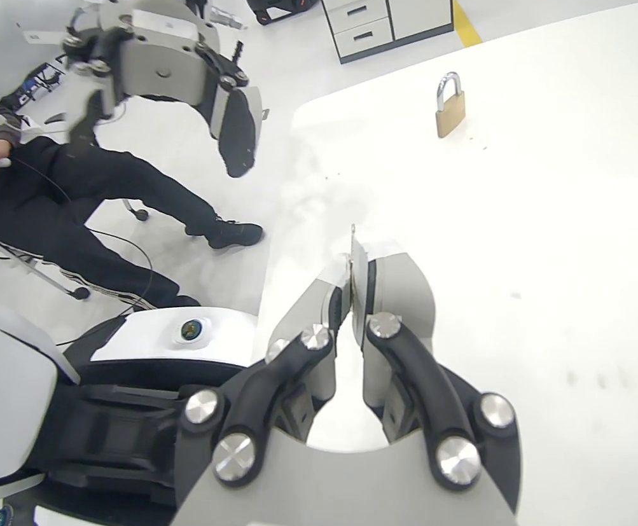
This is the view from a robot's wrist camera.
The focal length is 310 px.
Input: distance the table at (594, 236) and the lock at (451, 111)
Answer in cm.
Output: 19.7 cm
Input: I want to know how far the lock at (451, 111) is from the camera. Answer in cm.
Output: 32.6 cm
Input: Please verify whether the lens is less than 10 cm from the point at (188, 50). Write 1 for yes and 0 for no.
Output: 0
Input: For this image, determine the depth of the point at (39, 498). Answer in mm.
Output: 606 mm
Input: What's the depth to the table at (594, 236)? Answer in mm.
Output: 219 mm
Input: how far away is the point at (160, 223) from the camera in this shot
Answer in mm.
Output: 1691 mm
